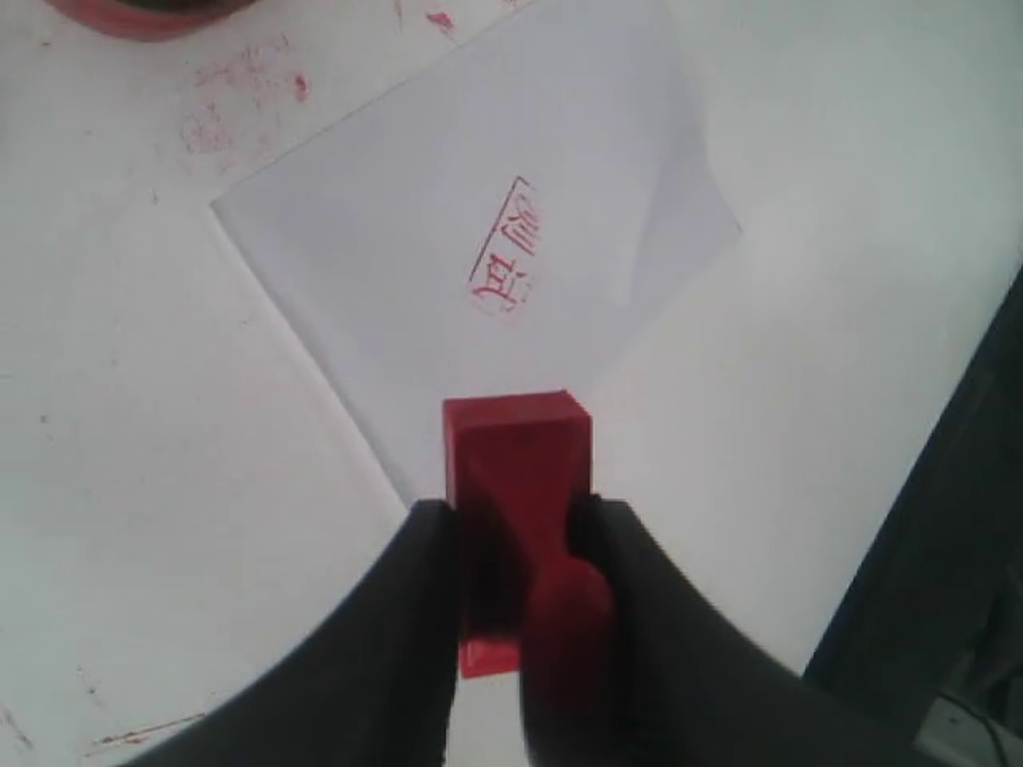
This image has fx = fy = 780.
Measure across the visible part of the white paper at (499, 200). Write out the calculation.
True span ≈ 10.1 cm
Opposite edges: (417, 75), (608, 365)
Span in the image = sqrt((608 - 417)^2 + (365 - 75)^2) = 347 px
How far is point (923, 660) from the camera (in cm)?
36.6
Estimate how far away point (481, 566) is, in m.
0.094
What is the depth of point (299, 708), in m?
0.065
